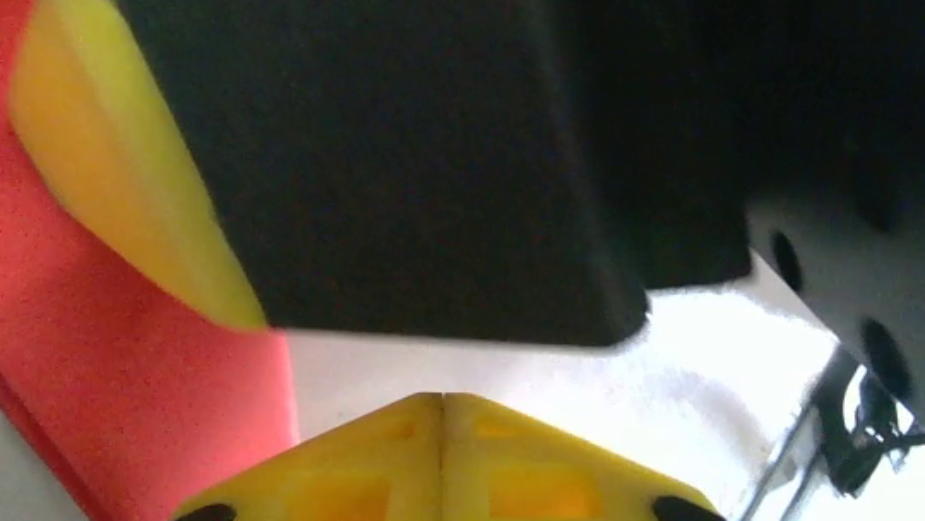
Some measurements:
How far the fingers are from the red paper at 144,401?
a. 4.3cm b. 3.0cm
a

